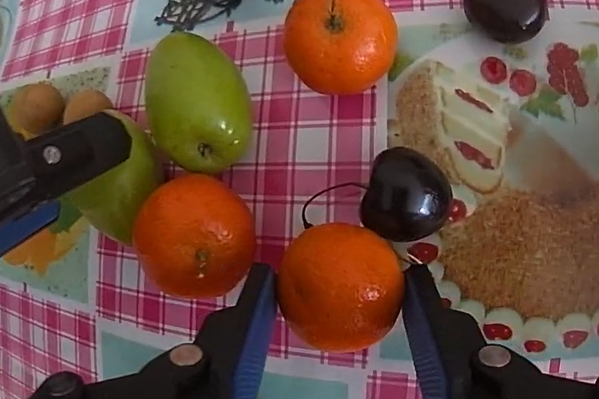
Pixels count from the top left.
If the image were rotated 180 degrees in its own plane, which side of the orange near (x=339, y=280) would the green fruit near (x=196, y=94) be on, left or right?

right

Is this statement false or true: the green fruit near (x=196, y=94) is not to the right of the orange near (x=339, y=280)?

true

